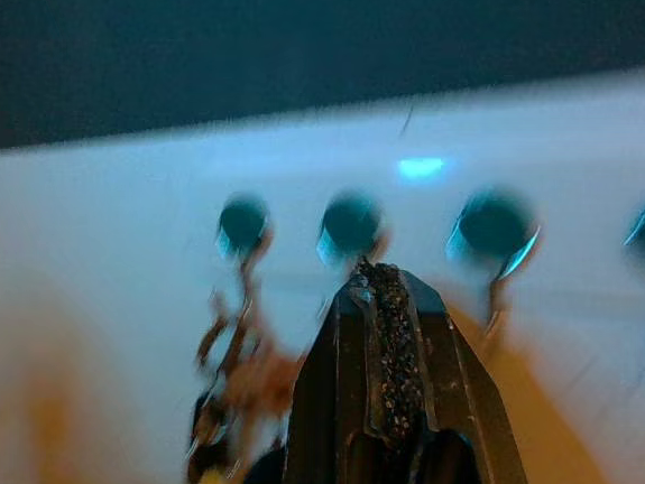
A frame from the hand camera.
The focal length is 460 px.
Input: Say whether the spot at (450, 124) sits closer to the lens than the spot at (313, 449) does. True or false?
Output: false
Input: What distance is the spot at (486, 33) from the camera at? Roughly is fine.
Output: 121 millimeters
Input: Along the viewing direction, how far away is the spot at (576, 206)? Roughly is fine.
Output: 106 millimeters
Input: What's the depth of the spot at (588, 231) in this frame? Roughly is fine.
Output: 104 millimeters
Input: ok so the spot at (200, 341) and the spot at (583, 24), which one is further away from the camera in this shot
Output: the spot at (200, 341)
